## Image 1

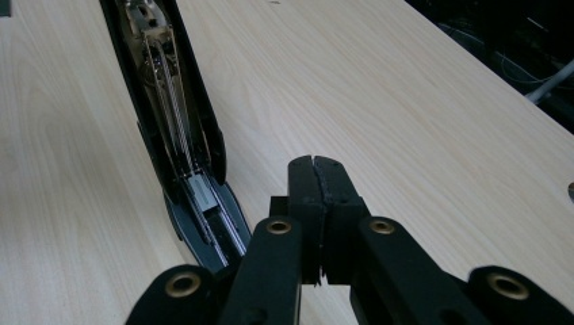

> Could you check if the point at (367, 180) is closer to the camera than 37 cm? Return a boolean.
true
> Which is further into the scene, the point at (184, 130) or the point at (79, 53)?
the point at (79, 53)
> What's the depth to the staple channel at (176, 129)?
19.0 cm
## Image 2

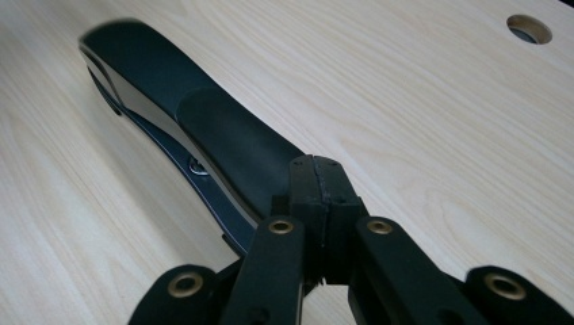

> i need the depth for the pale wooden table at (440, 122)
25.4 cm
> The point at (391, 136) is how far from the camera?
24.3 cm
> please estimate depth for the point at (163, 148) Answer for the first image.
19.1 cm
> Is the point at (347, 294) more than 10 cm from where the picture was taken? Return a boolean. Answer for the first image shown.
true
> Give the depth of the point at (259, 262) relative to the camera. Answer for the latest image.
6.2 cm
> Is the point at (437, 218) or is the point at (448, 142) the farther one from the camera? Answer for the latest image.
the point at (448, 142)
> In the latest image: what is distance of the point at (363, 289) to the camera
7.2 cm
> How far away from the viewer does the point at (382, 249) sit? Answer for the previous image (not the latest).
6.4 cm
